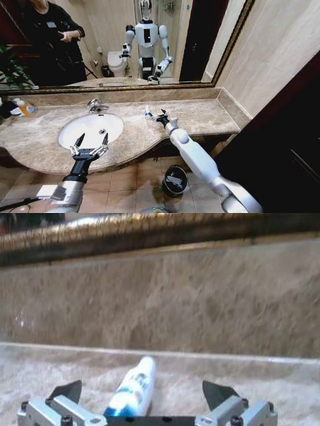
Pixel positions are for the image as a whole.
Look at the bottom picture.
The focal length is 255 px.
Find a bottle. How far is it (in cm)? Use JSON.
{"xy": [133, 388], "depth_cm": 27.7}
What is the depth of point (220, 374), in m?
0.347
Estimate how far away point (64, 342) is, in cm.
50.2
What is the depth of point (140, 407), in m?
0.267
